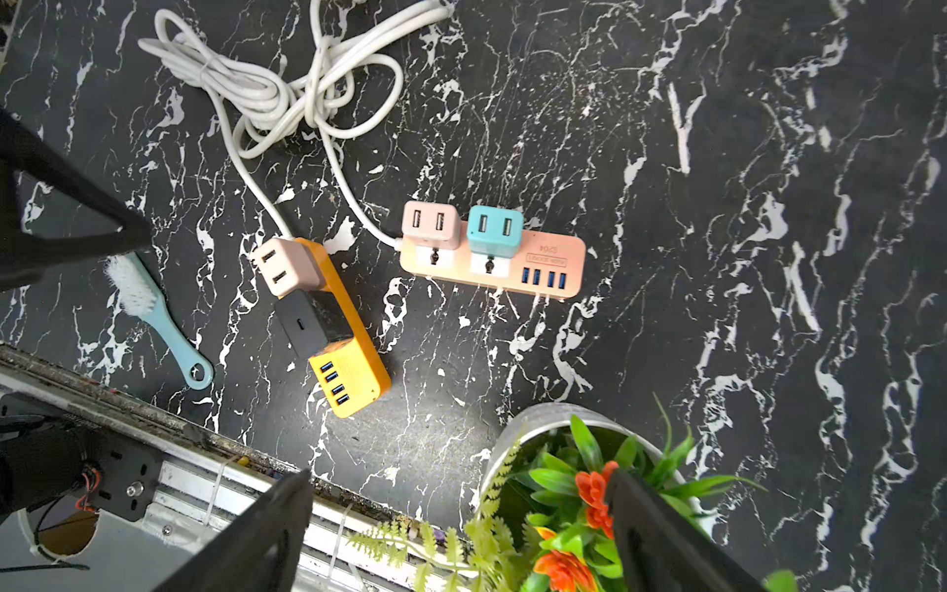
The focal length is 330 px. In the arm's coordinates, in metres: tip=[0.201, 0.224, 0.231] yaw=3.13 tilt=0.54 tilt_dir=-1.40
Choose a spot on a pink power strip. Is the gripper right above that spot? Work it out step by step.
Pink power strip: at (573, 245)
Going straight down, the gripper lands at: (488, 372)
Gap right in the image ~ 0.074 m
Gap up in the image ~ 0.106 m
Image right, in the arm's axes = (cos(yaw), sin(yaw)) = (cos(3.13), sin(3.13)) = (-1.000, 0.012)
Image up, in the arm's axes = (-sin(yaw), cos(yaw)) = (-0.012, -1.000)
Move = gap right * image right + gap up * image up = 0.074 * (-1.000, 0.012) + 0.106 * (-0.012, -1.000) = (-0.075, -0.105) m
New position = tip + move = (0.201, 0.224) + (-0.075, -0.105) = (0.126, 0.119) m
Length of the move = sqrt((-0.075)**2 + (-0.105)**2) = 0.129 m
Lined up (within 0.02 m)? 0.129 >= 0.02, so no
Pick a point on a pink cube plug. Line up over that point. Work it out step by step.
Pink cube plug: at (430, 225)
Going straight down, the gripper lands at: (488, 372)
Gap right in the image ~ -0.040 m
Gap up in the image ~ 0.113 m
Image right, in the arm's axes = (cos(yaw), sin(yaw)) = (cos(3.13), sin(3.13)) = (-1.000, 0.012)
Image up, in the arm's axes = (-sin(yaw), cos(yaw)) = (-0.012, -1.000)
Move = gap right * image right + gap up * image up = -0.040 * (-1.000, 0.012) + 0.113 * (-0.012, -1.000) = (0.039, -0.113) m
New position = tip + move = (0.201, 0.224) + (0.039, -0.113) = (0.240, 0.111) m
Length of the move = sqrt(0.039**2 + (-0.113)**2) = 0.120 m
Lined up before the move (within 0.02 m)? 0.120 >= 0.02, so no
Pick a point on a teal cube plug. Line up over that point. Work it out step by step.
Teal cube plug: at (495, 230)
Going straight down, the gripper lands at: (488, 372)
Gap right in the image ~ 0.008 m
Gap up in the image ~ 0.107 m
Image right, in the arm's axes = (cos(yaw), sin(yaw)) = (cos(3.13), sin(3.13)) = (-1.000, 0.012)
Image up, in the arm's axes = (-sin(yaw), cos(yaw)) = (-0.012, -1.000)
Move = gap right * image right + gap up * image up = 0.008 * (-1.000, 0.012) + 0.107 * (-0.012, -1.000) = (-0.009, -0.107) m
New position = tip + move = (0.201, 0.224) + (-0.009, -0.107) = (0.192, 0.117) m
Length of the move = sqrt((-0.009)**2 + (-0.107)**2) = 0.107 m
Lined up before the move (within 0.02 m)? 0.107 >= 0.02, so no
